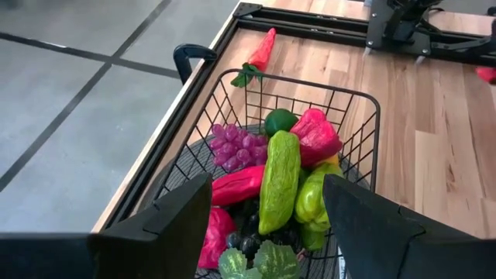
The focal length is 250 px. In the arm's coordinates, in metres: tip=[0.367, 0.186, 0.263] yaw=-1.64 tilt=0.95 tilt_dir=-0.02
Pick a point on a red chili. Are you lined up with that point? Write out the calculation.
Red chili: pixel (236, 187)
Spot straight below the gripper: (274, 249)
Offset right in the picture: about -0.043 m
Offset up in the picture: about 0.091 m
Picture right, in the arm's axes = (cos(yaw), sin(yaw)) = (cos(-1.64), sin(-1.64)) = (-0.069, -0.998)
Picture up, in the arm's axes = (-sin(yaw), cos(yaw)) = (0.998, -0.069)
Move = offset right * picture right + offset up * picture up = -0.043 * (-0.069, -0.998) + 0.091 * (0.998, -0.069) = (0.094, 0.037) m
New position = tip + move = (0.367, 0.186) + (0.094, 0.037) = (0.461, 0.223) m
Length of the move = sqrt(0.094^2 + 0.037^2) = 0.101 m
Lined up (within 0.02 m)? 0.101 >= 0.02, so no
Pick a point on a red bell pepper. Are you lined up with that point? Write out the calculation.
Red bell pepper: pixel (321, 144)
Spot straight below the gripper: (274, 249)
Offset right in the picture: about 0.068 m
Offset up in the picture: about 0.133 m
Picture right, in the arm's axes = (cos(yaw), sin(yaw)) = (cos(-1.64), sin(-1.64)) = (-0.069, -0.998)
Picture up, in the arm's axes = (-sin(yaw), cos(yaw)) = (0.998, -0.069)
Move = offset right * picture right + offset up * picture up = 0.068 * (-0.069, -0.998) + 0.133 * (0.998, -0.069) = (0.128, -0.077) m
New position = tip + move = (0.367, 0.186) + (0.128, -0.077) = (0.495, 0.109) m
Length of the move = sqrt(0.128^2 + (-0.077)^2) = 0.149 m
Lined up (within 0.02 m)? 0.149 >= 0.02, so no
